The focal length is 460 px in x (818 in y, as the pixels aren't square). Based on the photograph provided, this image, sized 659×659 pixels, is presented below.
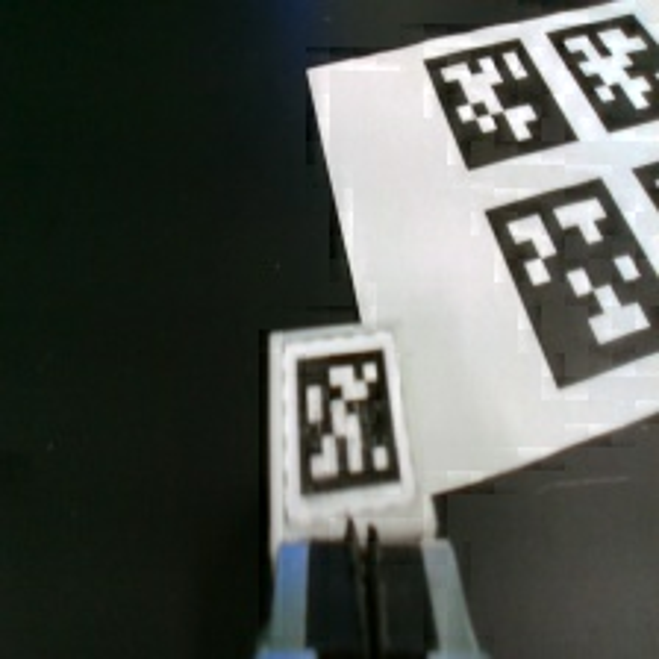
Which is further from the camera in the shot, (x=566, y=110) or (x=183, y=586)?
(x=566, y=110)

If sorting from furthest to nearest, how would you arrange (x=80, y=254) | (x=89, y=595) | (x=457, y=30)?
1. (x=457, y=30)
2. (x=80, y=254)
3. (x=89, y=595)

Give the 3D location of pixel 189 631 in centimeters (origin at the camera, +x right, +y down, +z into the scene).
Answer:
(-3.4, 4.0, 10.9)

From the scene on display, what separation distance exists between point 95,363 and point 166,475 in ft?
0.116

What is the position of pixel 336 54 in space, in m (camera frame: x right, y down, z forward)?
(0.001, -0.070, 0.213)

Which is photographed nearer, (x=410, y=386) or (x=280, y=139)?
(x=410, y=386)

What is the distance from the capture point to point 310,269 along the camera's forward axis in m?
0.157

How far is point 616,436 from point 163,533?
4.84 inches

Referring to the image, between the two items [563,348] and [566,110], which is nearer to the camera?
[563,348]

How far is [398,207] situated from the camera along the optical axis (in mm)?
170

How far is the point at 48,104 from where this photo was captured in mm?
199

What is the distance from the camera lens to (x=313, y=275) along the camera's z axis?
0.156 meters

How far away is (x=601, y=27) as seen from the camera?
22.1cm

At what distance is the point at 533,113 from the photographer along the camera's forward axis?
7.59 inches

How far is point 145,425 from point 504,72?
16.8cm

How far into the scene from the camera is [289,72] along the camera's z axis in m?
0.208

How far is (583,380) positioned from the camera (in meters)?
0.137

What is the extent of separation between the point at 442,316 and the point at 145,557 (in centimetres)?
9.4

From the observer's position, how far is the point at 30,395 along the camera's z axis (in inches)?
5.39

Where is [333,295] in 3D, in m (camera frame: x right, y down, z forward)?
(0.000, -0.005, 0.152)

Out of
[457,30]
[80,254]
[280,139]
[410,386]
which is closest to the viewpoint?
[410,386]

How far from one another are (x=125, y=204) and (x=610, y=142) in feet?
0.614
